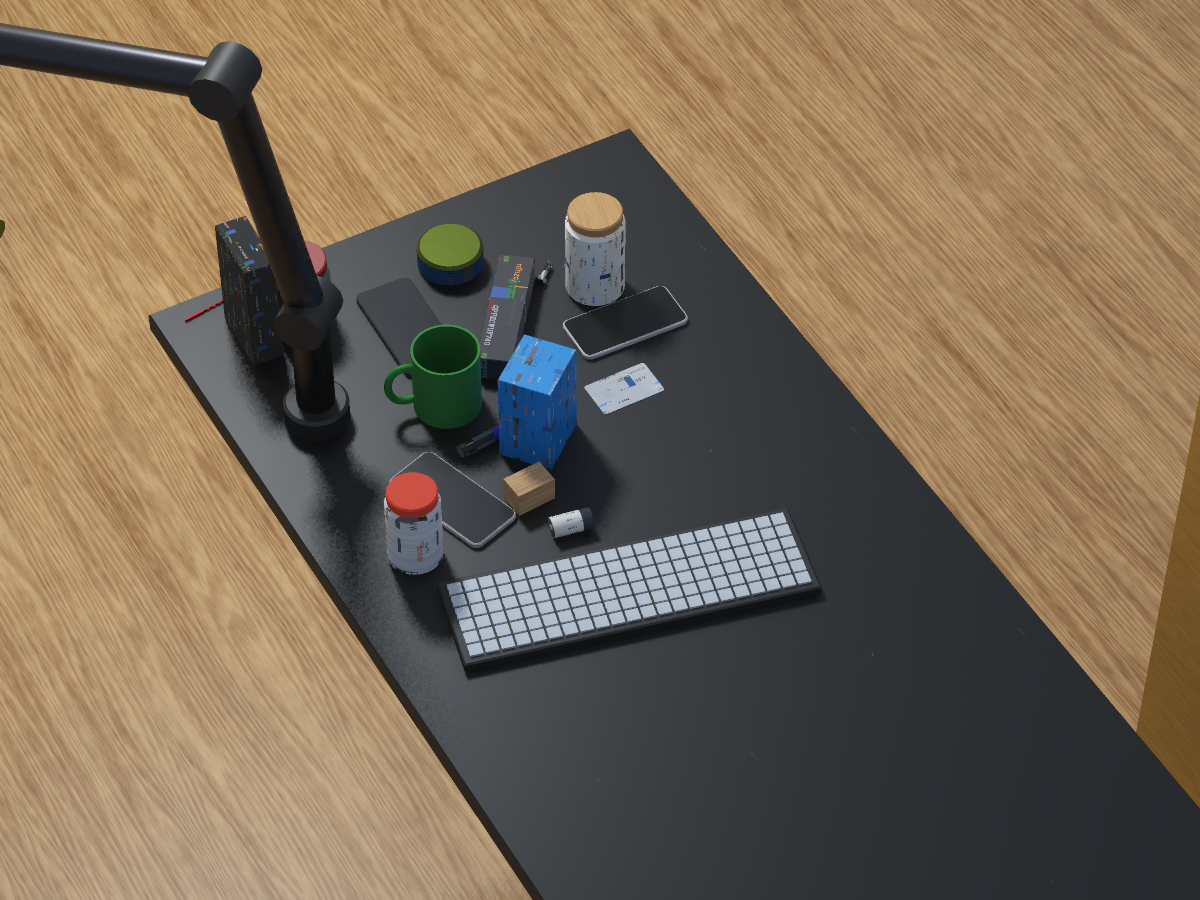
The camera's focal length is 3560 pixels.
Input: how far apart the battery at pixel (571, 522) and the phone at pixel (625, 322)
(in feet) No need to be exact.
Output: 1 foot.
Input: does the phone at pixel (625, 322) sit further than 30 feet away from the lens
a: No
b: Yes
Output: a: No
Input: Depth of the battery at pixel (571, 522) from the viewer?
a: 14 feet
b: 7 feet
c: 10 feet
Output: a: 14 feet
Input: Of the two, the spot at (886, 418) and the spot at (393, 580), which is closest to the camera?
a: the spot at (393, 580)
b: the spot at (886, 418)
Output: a: the spot at (393, 580)
Input: Next, the distance between the box at pixel (537, 401) and the spot at (779, 513). (in feet) No need to be exact.
Output: 1 foot.
Input: I want to know how far the spot at (254, 451) is from the camera.
a: 7 feet
b: 14 feet
Output: b: 14 feet
Input: Is the box at pixel (537, 401) in excess of 6 feet from the lens?
a: Yes
b: No
Output: a: Yes
